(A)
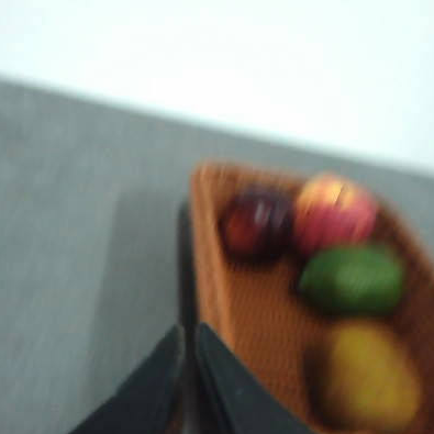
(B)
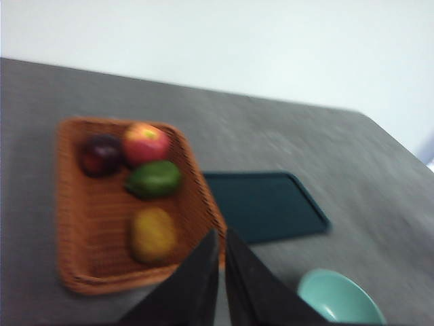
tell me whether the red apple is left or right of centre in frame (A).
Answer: right
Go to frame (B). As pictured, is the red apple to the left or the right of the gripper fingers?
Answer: left
